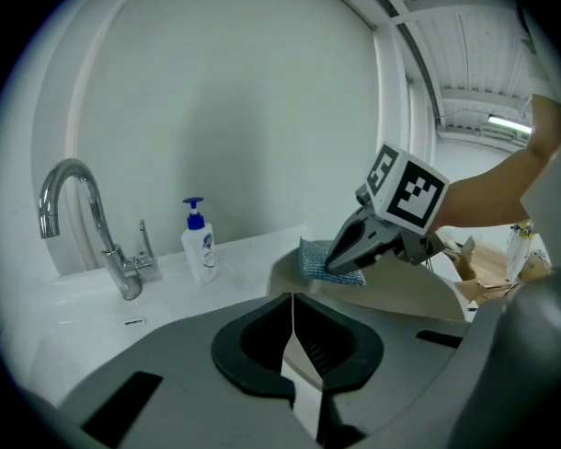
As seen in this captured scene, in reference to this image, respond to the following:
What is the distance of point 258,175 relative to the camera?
1.534ft

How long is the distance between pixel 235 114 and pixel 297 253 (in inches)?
17.72

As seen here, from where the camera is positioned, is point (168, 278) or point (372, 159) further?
point (372, 159)

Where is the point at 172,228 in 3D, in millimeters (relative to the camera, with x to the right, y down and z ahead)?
(-334, 12, 373)

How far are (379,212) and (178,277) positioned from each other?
0.378m

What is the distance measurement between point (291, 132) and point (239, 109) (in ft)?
0.680

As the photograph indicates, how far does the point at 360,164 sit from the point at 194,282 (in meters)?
0.985

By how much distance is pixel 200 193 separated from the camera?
0.392m

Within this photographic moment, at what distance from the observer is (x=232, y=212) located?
0.460 meters

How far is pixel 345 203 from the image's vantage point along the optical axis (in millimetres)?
779

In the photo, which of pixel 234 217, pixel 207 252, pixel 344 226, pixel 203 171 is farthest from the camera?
pixel 234 217

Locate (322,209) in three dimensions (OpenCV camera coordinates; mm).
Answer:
(212, -78, 684)

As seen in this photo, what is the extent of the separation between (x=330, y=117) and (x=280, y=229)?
0.583 meters

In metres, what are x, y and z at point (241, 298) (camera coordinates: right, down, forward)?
(-0.079, 0.148, 0.255)

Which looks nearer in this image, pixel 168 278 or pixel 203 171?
pixel 168 278

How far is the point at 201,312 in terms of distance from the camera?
0.700 feet

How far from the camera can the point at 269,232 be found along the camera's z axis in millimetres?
560

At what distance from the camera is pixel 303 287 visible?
24.6cm

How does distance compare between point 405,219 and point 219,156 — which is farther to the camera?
point 219,156

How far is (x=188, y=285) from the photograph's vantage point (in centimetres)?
25.4

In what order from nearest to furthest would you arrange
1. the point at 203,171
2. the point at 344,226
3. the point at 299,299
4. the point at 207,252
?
1. the point at 299,299
2. the point at 344,226
3. the point at 207,252
4. the point at 203,171

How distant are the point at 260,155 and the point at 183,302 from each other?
46.4cm

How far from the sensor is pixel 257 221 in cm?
51.7
